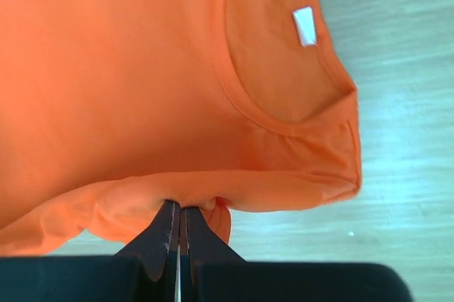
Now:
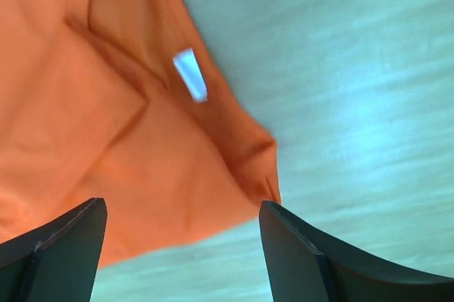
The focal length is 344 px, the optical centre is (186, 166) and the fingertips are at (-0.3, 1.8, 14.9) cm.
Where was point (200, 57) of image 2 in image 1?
[315, 13]
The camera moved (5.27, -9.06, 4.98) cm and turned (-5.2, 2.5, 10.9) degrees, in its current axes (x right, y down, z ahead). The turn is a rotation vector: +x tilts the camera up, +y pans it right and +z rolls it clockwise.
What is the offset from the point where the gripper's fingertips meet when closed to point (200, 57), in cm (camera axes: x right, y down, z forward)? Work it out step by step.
Match in image 1: (315, 13)
Lens distortion: small
Corrected for the turn = (315, 13) rotated by (5.2, -2.5, -10.9) degrees = (269, -45)
Disparity in y = -45 - 57 = -102 px
Pixels from centre = -45 - 166 = -211 px
Depth = (focal length * move down - pixels from centre * move ahead) / disparity = (344 * (-9.06) - (-211) * 4.98) / (-102) = (-3116.64 - (-1050.78)) / (-102) = -2065.86 / (-102) = 20.3 cm
Right of the camera = (x - centre x) * depth / focal length = (200 - 186) * 20.3 / 344 = 0.8 cm
Down from the camera = (y - centre y) * depth / focal length = (57 - 166) * 20.3 / 344 = -6.4 cm
Offset = (right, down, depth) - fingertips = (0.8, -6.4, 20.3) - (-0.3, 1.8, 14.9) = (1.1, -8.2, 5.4) cm
Between the fingers? no
